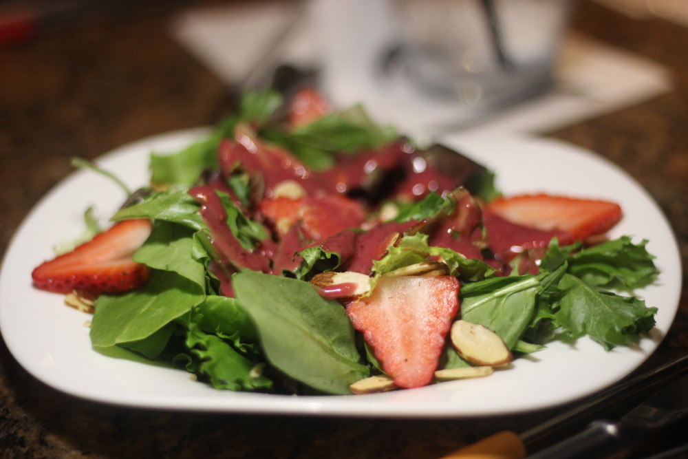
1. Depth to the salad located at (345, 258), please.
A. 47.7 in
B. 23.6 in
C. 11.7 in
C.
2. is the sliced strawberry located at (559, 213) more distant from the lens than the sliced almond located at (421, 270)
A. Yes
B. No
A.
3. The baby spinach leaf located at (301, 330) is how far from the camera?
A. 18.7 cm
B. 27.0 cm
B.
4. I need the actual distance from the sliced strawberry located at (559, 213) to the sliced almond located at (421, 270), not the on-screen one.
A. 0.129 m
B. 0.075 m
B.
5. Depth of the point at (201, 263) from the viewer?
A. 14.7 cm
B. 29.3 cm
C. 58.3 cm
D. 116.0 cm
B.
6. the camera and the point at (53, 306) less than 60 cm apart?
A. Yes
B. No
A.
